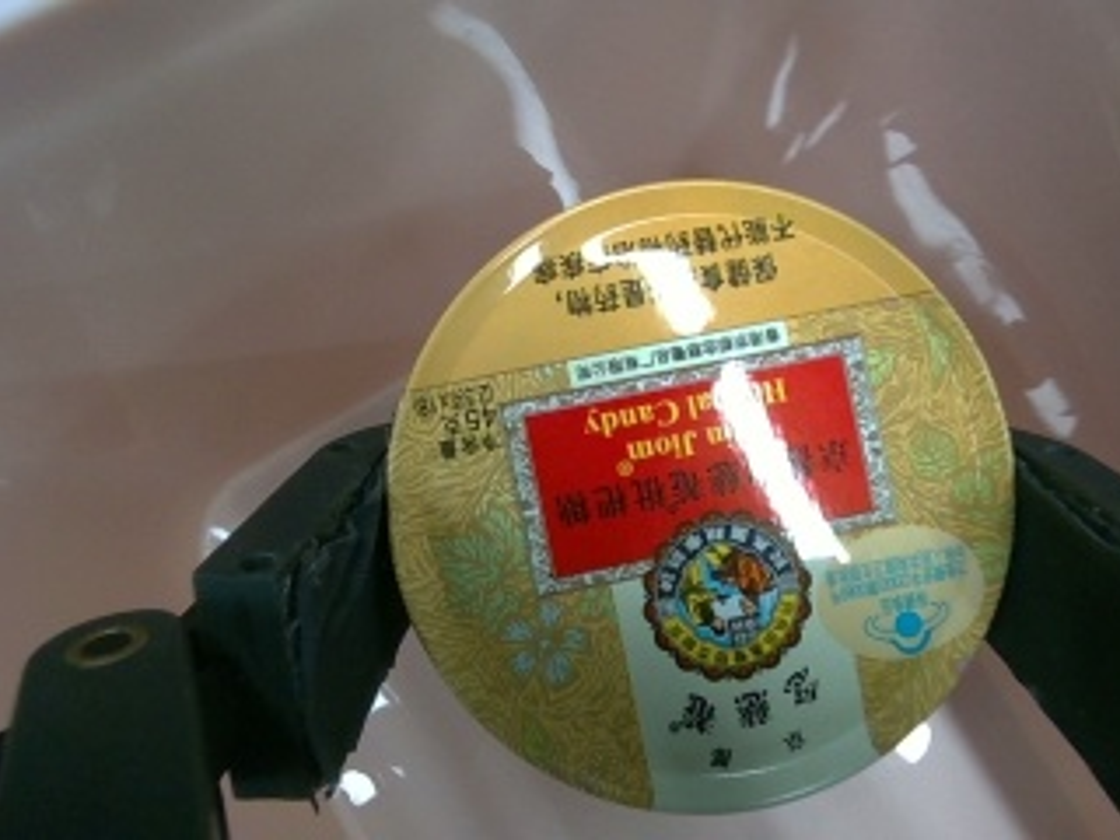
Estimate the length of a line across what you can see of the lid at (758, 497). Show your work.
Physical span ≈ 6.5 cm
Opposite edges: (393, 497), (1009, 497)
Apparent span = 1009 - 393 = 616 px
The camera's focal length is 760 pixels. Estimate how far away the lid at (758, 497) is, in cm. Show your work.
Depth = focal length × physical span / apparent span = 760 × 6.5 / 616 = 8.0 cm
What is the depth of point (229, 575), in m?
0.06
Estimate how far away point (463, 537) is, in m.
0.08
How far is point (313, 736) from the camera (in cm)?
6.7
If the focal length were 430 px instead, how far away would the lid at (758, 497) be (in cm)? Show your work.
Depth = focal length × physical span / apparent span = 430 × 6.5 / 616 = 4.5 cm
